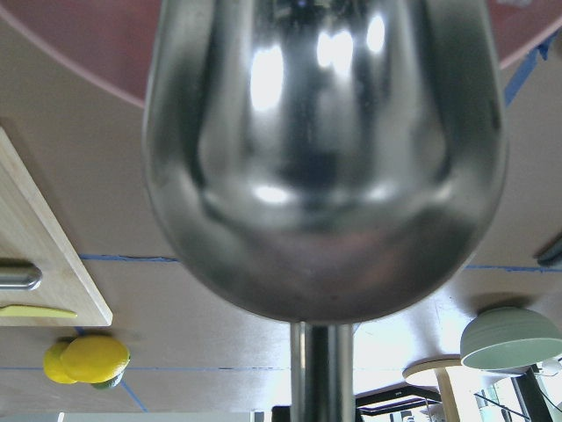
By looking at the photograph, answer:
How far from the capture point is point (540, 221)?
39.0cm

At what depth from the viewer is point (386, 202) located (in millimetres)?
86

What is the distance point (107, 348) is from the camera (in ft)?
1.905

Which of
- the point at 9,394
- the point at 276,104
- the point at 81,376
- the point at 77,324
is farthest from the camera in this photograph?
the point at 9,394

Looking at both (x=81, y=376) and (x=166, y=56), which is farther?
(x=81, y=376)

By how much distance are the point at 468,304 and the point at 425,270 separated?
51.9 centimetres

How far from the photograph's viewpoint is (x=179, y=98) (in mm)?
91

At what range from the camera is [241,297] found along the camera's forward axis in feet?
0.312

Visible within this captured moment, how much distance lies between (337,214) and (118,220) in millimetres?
325

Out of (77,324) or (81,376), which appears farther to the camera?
(81,376)

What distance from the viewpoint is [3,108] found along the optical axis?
0.264 metres

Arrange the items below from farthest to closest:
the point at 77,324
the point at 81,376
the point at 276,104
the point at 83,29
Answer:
the point at 81,376 → the point at 77,324 → the point at 83,29 → the point at 276,104

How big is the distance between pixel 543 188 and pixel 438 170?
0.325 m

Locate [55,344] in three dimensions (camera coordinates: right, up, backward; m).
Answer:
(-0.341, -0.203, -0.611)

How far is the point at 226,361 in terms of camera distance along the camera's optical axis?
72.2 cm

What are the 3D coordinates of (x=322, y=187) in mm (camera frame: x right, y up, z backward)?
(8, 5, -84)

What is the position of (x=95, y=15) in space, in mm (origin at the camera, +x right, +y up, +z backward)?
(-65, 68, -141)

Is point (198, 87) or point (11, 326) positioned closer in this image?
point (198, 87)

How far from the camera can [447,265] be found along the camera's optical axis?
0.309 feet

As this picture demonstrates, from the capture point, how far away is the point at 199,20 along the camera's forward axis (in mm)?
87

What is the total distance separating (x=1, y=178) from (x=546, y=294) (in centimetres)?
61.2

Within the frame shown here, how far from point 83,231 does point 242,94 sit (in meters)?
0.349

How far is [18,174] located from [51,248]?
97mm
